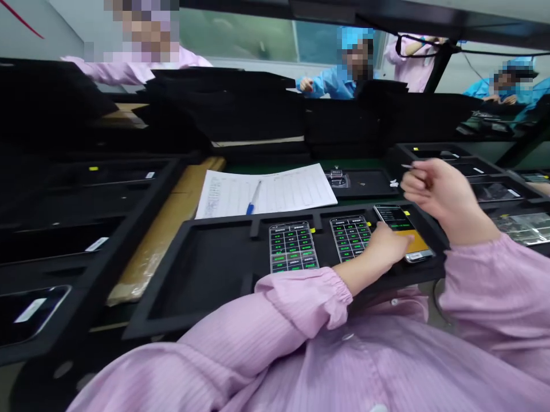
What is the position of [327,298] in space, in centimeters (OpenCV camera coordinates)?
(4.9, 12.2, 17.6)

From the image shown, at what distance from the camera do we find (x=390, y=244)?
0.204 metres

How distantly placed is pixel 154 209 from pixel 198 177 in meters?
0.153

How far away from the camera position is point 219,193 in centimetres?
52.7

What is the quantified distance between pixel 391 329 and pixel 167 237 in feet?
1.391

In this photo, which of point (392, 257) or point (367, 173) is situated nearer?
point (392, 257)

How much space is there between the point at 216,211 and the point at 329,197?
25.2cm

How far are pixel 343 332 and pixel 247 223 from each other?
0.298 m

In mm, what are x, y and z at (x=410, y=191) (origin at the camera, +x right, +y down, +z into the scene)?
(169, -25, 195)

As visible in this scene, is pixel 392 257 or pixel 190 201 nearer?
pixel 392 257

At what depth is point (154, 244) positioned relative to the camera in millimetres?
427

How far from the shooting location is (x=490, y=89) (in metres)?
0.846

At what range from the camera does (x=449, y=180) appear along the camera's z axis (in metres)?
0.149

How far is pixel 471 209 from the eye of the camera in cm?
13.8

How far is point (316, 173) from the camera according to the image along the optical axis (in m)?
0.496

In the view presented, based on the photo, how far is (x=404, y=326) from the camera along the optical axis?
216 millimetres

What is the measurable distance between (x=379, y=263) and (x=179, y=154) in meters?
0.593

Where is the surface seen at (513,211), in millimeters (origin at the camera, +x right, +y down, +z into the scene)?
(457, 15, 213)

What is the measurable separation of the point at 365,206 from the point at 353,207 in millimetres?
28

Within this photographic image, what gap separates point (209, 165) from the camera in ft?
2.042
